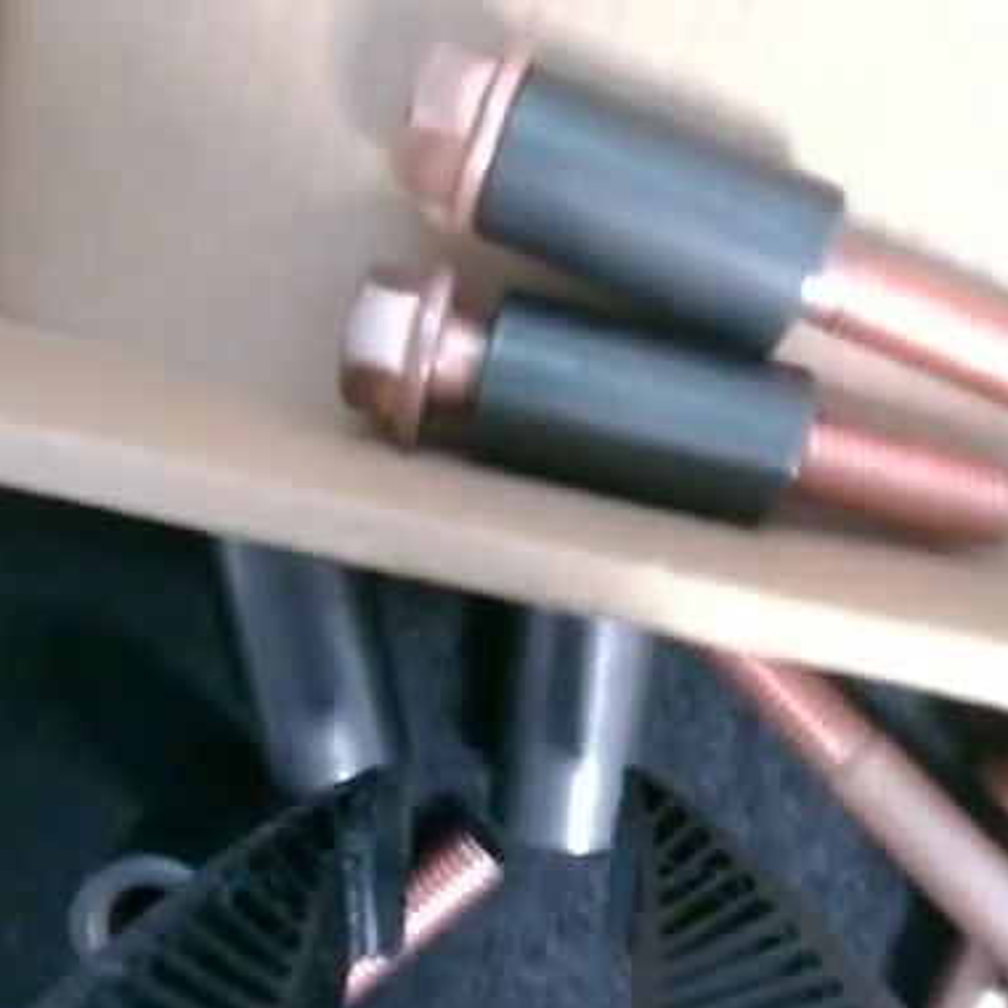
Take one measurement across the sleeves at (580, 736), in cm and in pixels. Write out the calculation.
Real size ≈ 1.5 cm
Endpoints: (507, 726), (633, 744)
Size in the image = √((633 − 507)² + (744 − 726)²) = 127 px
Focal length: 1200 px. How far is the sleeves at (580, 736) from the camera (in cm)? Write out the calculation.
Depth = focal length × real size / size in the image = 1200 × 1.5 / 127 = 14.2 cm
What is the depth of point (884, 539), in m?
0.14
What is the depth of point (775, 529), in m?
0.14
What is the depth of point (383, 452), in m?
0.13
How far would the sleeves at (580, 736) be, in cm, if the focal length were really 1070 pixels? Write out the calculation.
Depth = focal length × real size / size in the image = 1070 × 1.5 / 127 = 12.6 cm
